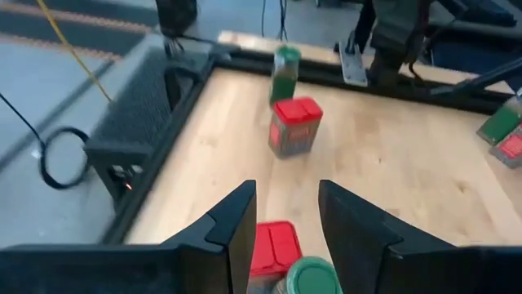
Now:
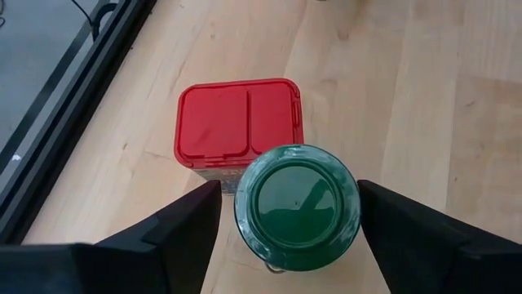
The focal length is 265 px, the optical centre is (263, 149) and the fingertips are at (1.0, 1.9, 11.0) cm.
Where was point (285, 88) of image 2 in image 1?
[288, 226]
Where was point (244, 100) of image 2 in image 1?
[267, 234]
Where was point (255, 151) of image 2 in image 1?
[279, 263]
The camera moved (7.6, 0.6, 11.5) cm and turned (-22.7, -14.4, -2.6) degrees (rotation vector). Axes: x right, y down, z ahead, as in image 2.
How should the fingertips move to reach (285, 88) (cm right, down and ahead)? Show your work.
Same point in image 1: (288, 226)
Lens distortion: small
With the camera's turn undone = (288, 226) rotated by (22.7, 14.4, 2.6) degrees = (356, 122)
Disparity in x = 356 - 285 = 71 px
Pixels from centre = 356 - 263 = 93 px
Depth = (focal length * move right - pixels from centre * move ahead) / disparity = (265 * 7.6 - 93 * 11.5) / 71 = (2014 - 1069.5) / 71 = 944.5 / 71 = 13.3 cm
Right of the camera = (x - centre x) * depth / focal length = (285 - 263) * 13.3 / 265 = 1.1 cm
Down from the camera = (y - centre y) * depth / focal length = (88 - 149) * 13.3 / 265 = -3.1 cm
From the fingertips = (right, down, depth) - fingertips = (1.1, -3.1, 13.3) - (1.0, 1.9, 11.0) = (0.1, -5.0, 2.3) cm
Would closing now pinch that exact spot? no
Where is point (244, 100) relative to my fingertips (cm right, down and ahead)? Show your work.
Same point in image 1: (267, 234)
Lens distortion: small
With the camera's turn undone = (267, 234) rotated by (22.7, 14.4, 2.6) degrees = (333, 128)
Disparity in x = 333 - 244 = 89 px
Pixels from centre = 333 - 263 = 70 px
Depth = (focal length * move right - pixels from centre * move ahead) / disparity = (265 * 7.6 - 70 * 11.5) / 89 = (2014 - 805) / 89 = 1209 / 89 = 13.6 cm
Right of the camera = (x - centre x) * depth / focal length = (244 - 263) * 13.6 / 265 = -1.0 cm
Down from the camera = (y - centre y) * depth / focal length = (100 - 149) * 13.6 / 265 = -2.5 cm
From the fingertips = (right, down, depth) - fingertips = (-1.0, -2.5, 13.6) - (1.0, 1.9, 11.0) = (-2.0, -4.4, 2.6) cm
Would closing now pinch that exact spot? no
